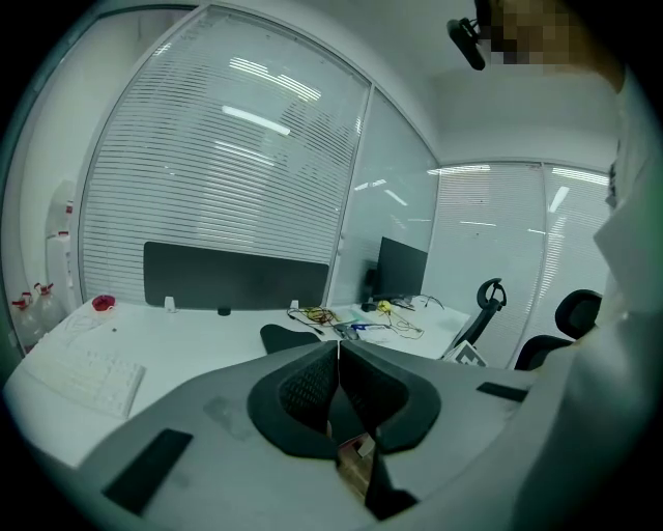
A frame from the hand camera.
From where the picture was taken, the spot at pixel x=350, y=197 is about 836 mm away.
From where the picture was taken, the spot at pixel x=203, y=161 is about 421 mm away.
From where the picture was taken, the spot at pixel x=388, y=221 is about 1089 mm away.
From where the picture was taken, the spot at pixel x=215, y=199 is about 488 mm away.
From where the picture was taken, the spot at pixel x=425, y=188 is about 1338 mm away.
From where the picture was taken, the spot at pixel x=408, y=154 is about 1102 mm away.
